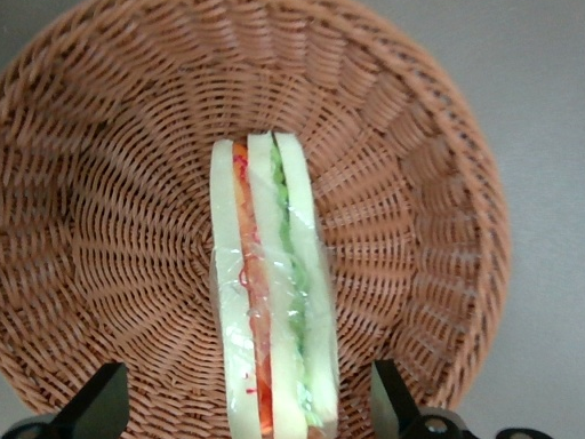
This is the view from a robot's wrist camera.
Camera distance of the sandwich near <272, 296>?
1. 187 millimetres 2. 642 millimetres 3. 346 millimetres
1
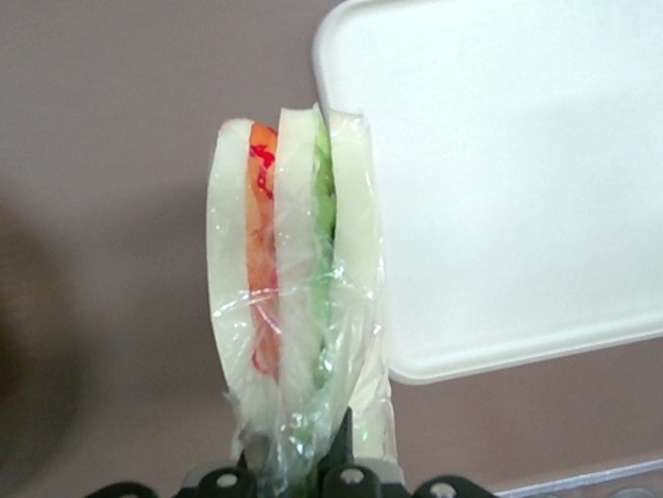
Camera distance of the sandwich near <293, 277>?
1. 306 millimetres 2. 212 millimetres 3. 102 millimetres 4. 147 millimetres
4
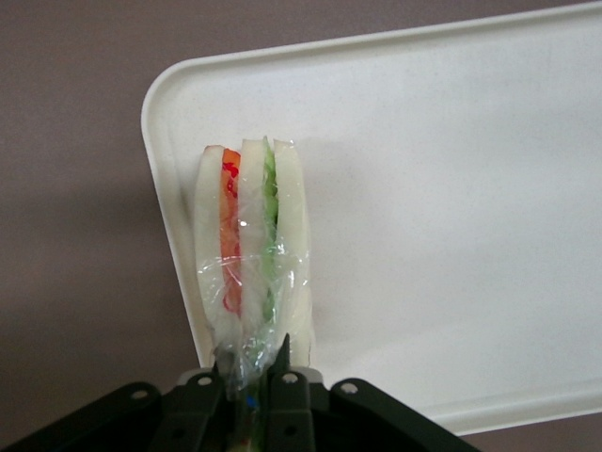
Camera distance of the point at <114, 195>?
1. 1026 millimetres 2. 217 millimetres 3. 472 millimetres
2
